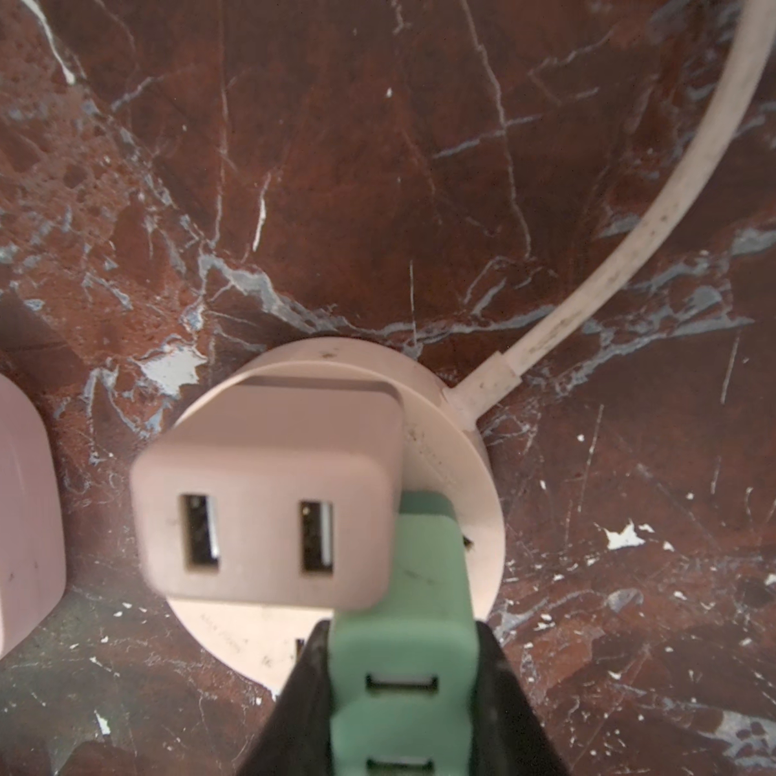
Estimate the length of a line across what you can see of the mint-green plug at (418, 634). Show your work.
True size ≈ 2.5 cm
Edges: (328, 634), (477, 634)
Size in pixels = 477 − 328 = 149 px
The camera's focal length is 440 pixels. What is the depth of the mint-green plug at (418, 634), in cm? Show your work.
Depth = focal length × true size / size in pixels = 440 × 2.5 / 149 = 7.4 cm
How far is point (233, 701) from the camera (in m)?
0.179
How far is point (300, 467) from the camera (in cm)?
6.5
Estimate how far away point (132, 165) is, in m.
0.125
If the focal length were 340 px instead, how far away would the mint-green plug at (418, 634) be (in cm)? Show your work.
Depth = focal length × true size / size in pixels = 340 × 2.5 / 149 = 5.7 cm
